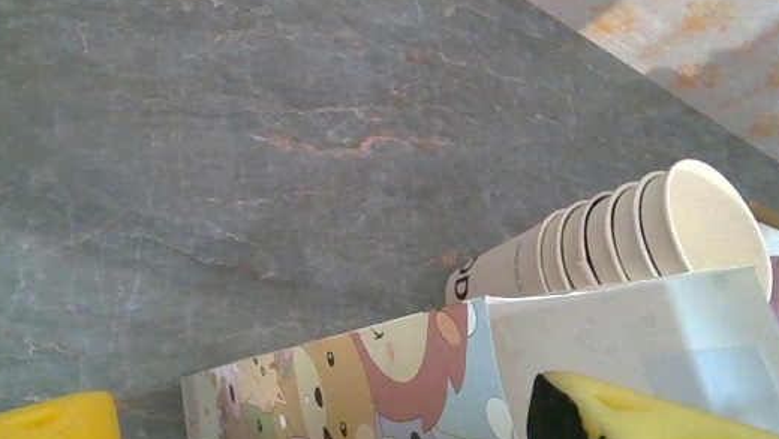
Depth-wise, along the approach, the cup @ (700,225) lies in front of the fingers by 20.6 cm.
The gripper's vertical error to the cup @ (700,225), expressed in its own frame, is 8.3 cm down.
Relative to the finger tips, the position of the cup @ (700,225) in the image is higher.
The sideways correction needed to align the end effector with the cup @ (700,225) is 20.2 cm right.
